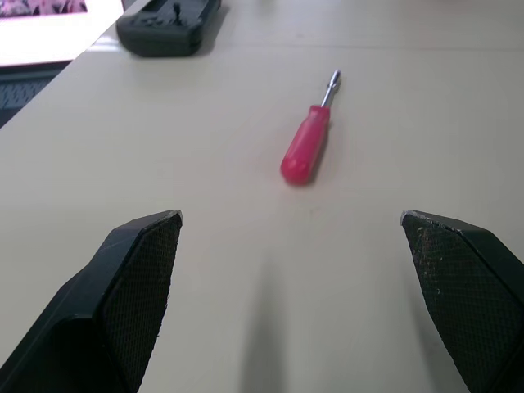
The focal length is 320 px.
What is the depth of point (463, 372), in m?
0.07
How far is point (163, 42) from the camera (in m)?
0.37
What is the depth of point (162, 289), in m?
0.08
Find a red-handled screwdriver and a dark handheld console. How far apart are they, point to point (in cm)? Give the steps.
Red-handled screwdriver: pixel (306, 151), depth ≈ 22.6 cm
Dark handheld console: pixel (168, 19), depth ≈ 39.2 cm
Gap across the image ≈ 23.8 cm
Depth gap = 39.2 − 22.6 = 16.6 cm
Straight-line distance = √(gap across the image² + depth gap²) = √(23.8² + 16.6²) = 29.0 cm
